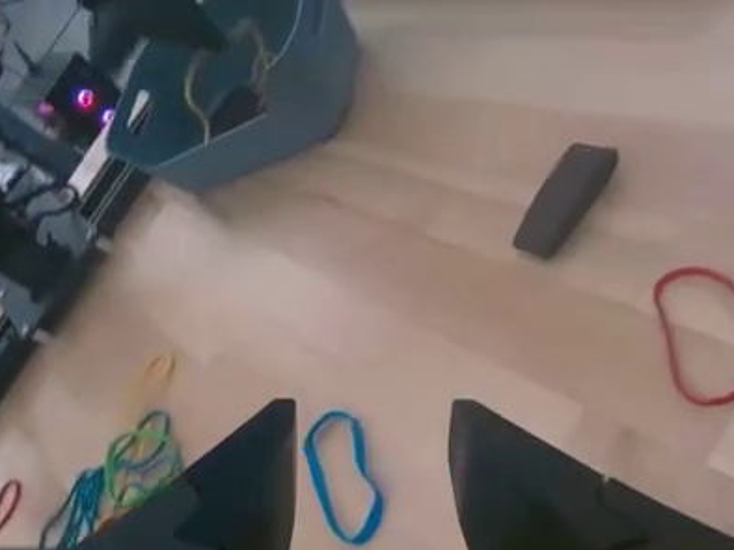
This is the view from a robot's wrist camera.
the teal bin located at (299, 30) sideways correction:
2.5 centimeters left
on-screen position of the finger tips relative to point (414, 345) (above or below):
below
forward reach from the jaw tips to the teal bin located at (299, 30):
33.0 centimeters
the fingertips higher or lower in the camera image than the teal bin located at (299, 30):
lower
